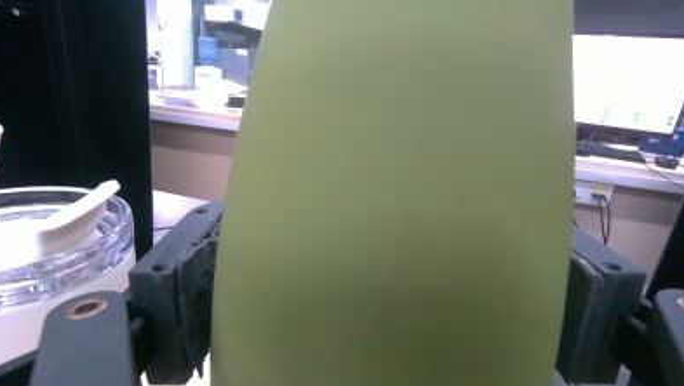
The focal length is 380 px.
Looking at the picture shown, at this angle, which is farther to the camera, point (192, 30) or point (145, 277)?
point (192, 30)

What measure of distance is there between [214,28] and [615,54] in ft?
11.39

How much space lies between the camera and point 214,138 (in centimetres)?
161.3

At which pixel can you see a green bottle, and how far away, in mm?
(399, 186), 55 mm

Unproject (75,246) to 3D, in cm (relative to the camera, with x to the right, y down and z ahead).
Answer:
(-11.3, 2.2, 15.6)

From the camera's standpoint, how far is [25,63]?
3.733 ft

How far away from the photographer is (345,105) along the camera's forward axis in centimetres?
5.6

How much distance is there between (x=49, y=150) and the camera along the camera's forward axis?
1252 mm

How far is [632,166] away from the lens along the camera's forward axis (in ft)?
4.39

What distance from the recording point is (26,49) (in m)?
1.13

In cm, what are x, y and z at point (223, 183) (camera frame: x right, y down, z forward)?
(-52.9, -4.3, 167.5)

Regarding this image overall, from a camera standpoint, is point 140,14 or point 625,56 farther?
point 625,56

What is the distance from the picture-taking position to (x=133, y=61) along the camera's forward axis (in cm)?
116.7

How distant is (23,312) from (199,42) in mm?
4160

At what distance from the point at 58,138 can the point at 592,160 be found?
6.109 ft

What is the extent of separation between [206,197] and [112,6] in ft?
2.76

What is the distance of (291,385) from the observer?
0.199ft

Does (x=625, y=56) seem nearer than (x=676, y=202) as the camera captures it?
No
